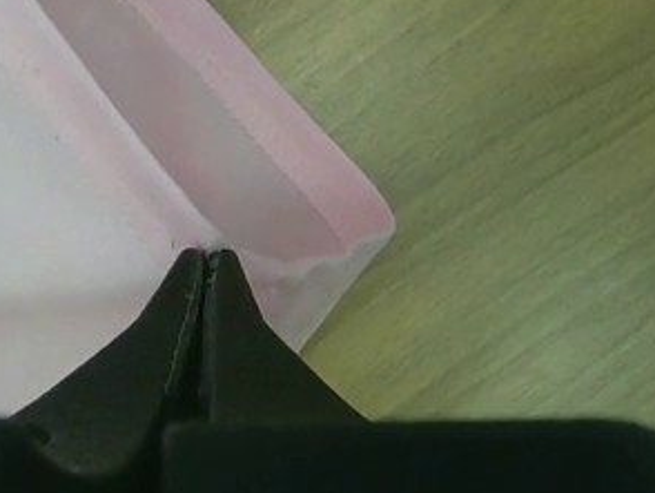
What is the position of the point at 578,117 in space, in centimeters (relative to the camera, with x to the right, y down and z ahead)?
(6.9, -3.6, 24.8)

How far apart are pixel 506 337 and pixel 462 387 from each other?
0.060 feet

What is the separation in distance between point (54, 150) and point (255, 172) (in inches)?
2.20

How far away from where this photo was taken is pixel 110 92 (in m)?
0.24

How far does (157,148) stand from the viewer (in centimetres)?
24.1

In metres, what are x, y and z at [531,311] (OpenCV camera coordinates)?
(0.056, 0.017, 0.251)

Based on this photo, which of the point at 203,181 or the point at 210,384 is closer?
the point at 210,384

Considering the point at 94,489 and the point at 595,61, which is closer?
the point at 94,489

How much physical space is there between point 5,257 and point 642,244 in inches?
6.96

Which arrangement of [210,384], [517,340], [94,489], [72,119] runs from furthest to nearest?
[517,340], [72,119], [210,384], [94,489]

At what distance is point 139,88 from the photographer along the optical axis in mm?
240

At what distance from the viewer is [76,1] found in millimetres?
238

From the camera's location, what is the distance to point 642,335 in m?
0.25

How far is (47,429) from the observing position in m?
0.07

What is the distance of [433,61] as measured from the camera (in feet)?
0.81

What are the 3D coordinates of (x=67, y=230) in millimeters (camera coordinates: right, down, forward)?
(-72, -4, 237)

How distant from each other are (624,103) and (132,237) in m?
0.14

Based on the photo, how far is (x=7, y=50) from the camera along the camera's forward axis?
0.23 meters

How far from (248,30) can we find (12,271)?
95 mm

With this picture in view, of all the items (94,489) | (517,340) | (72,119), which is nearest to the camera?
(94,489)

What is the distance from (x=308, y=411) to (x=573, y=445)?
1.95 inches

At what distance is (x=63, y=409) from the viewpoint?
0.272 ft
